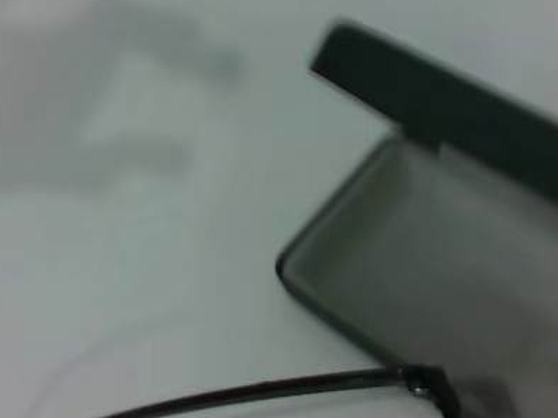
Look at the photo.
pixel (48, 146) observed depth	29.8 cm
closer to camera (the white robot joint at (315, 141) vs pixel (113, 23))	No white robot joint visible
